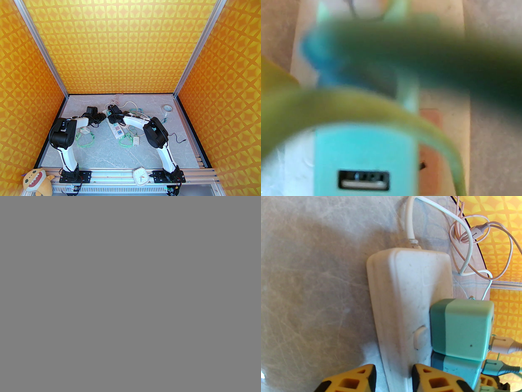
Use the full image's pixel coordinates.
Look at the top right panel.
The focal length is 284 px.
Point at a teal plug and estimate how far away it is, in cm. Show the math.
Pixel: (366, 176)
Opposite edges: (314, 173), (417, 176)
Size in the image = sqrt((417 - 314)**2 + (176 - 173)**2) = 103 px
Actual size ~ 2.8 cm
Depth = focal length * actual size / size in the image = 284 * 2.8 / 103 = 7.7 cm
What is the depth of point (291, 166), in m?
0.141
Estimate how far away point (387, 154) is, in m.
0.076
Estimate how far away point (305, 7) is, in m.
0.162
